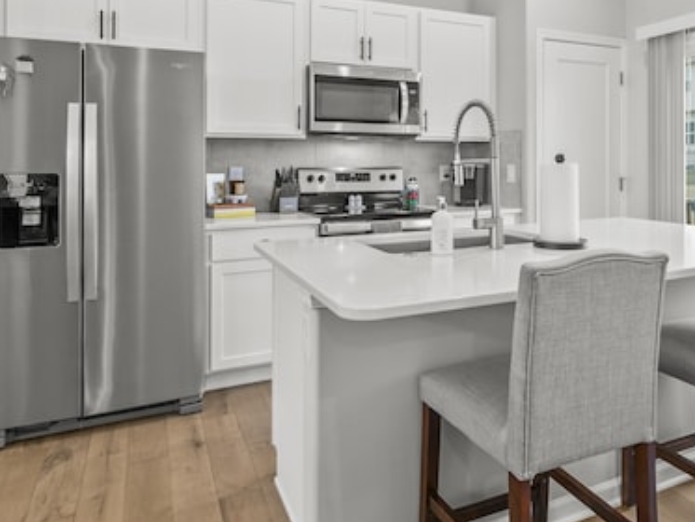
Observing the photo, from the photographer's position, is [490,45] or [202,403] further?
[490,45]

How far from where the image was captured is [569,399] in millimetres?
1335

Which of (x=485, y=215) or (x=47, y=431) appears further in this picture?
(x=485, y=215)

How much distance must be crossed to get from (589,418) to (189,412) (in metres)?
2.23

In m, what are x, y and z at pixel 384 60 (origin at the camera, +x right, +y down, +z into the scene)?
(0.25, -1.32, 3.93)

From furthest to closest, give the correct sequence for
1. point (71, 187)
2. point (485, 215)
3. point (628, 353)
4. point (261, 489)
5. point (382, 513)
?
1. point (485, 215)
2. point (71, 187)
3. point (261, 489)
4. point (382, 513)
5. point (628, 353)

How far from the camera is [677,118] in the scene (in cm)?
379

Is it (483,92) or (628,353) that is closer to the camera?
(628,353)

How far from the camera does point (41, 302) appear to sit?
9.29ft

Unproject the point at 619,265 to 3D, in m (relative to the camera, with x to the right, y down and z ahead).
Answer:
(0.61, 0.01, 1.30)

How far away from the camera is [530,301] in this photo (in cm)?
126

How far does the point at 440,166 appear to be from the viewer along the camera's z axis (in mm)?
4475

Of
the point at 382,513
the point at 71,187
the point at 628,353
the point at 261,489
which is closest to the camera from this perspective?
the point at 628,353

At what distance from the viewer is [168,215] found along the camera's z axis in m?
2.99

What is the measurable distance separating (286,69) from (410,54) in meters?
0.86

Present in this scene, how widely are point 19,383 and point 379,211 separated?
213 centimetres

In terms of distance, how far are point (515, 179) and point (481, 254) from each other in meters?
2.33

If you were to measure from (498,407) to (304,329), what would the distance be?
56 centimetres

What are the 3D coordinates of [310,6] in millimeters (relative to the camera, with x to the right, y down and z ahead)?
(-219, -1565, 3702)

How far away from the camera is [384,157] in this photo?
4.34 meters

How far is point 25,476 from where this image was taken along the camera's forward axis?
8.43ft

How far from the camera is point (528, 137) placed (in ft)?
13.0

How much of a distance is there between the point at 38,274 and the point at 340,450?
1789mm
